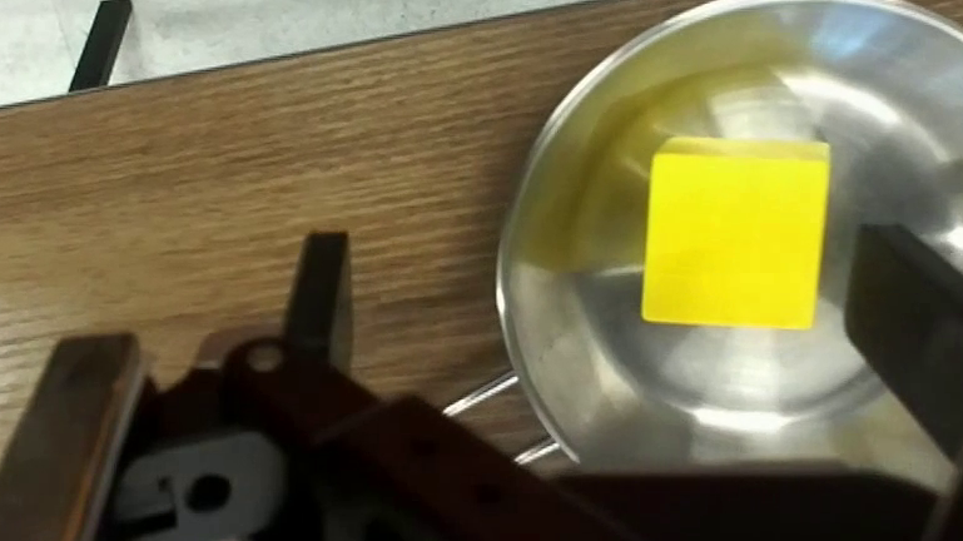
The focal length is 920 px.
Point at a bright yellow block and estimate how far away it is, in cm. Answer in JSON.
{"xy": [736, 189], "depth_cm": 20.9}
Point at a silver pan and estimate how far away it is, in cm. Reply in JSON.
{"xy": [787, 64], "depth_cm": 22.9}
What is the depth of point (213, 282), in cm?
25.3
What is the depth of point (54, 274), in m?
0.256
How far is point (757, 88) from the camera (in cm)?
23.1
